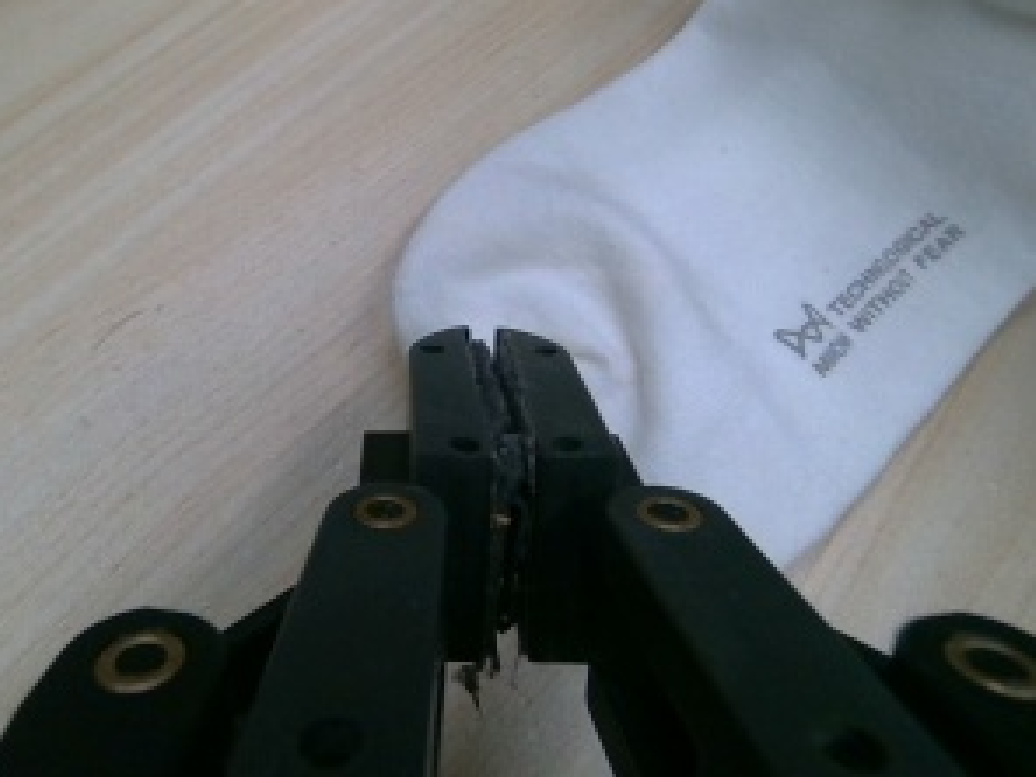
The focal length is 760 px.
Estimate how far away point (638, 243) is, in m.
0.117
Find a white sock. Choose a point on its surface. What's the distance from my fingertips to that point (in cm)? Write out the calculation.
Where the fingertips would meet: at (485, 407), depth: about 11.4 cm
White sock: at (771, 225), depth: about 13.7 cm
Forward = object depth - fingertip depth = 13.7 - 11.4 = 2.3 cm
Right of the fingertips: about 5.4 cm
Down from the fingertips: about -3.1 cm
Distance = sqrt(forward^2 + right^2 + down^2) = sqrt(2.3^2 + 5.4^2 + (-3.1)^2) = 6.6 cm
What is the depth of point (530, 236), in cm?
11.4
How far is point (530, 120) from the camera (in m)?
0.147
